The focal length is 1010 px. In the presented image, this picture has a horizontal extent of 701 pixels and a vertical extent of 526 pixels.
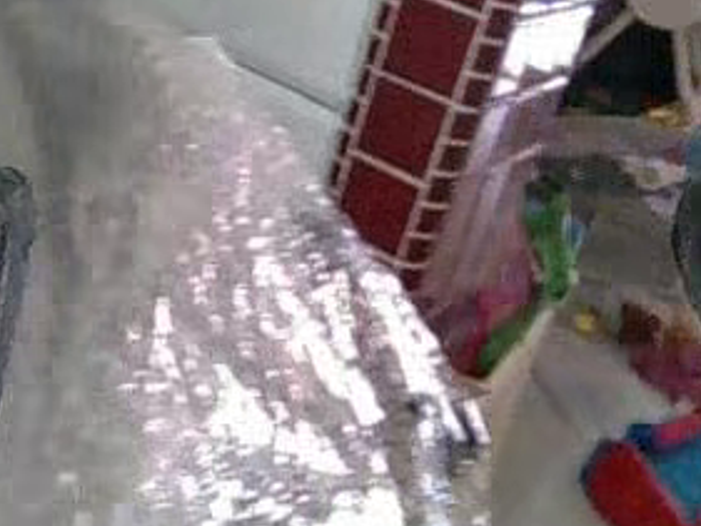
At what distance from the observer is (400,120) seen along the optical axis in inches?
21.44

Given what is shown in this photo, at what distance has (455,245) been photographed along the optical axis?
2.029ft

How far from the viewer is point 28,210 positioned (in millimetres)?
97

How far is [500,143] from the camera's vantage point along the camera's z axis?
1.967 feet

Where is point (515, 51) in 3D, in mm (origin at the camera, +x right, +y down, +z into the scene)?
(86, -112, 534)

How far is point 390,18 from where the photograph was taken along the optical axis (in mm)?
533

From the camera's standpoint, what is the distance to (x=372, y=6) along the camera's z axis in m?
0.537

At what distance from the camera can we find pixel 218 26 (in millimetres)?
589

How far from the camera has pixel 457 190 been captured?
0.568 metres

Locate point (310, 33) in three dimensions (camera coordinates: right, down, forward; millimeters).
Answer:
(-23, -128, 560)

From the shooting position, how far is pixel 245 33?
1.904 ft

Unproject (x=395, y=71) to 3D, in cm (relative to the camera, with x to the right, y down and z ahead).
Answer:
(2.3, -10.3, 53.8)
